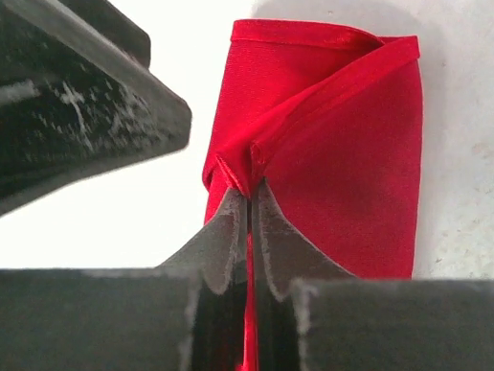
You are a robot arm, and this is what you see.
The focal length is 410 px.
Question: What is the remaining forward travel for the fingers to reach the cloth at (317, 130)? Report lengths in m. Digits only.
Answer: 0.017

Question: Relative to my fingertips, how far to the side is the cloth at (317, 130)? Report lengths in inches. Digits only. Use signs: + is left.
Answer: -1.0

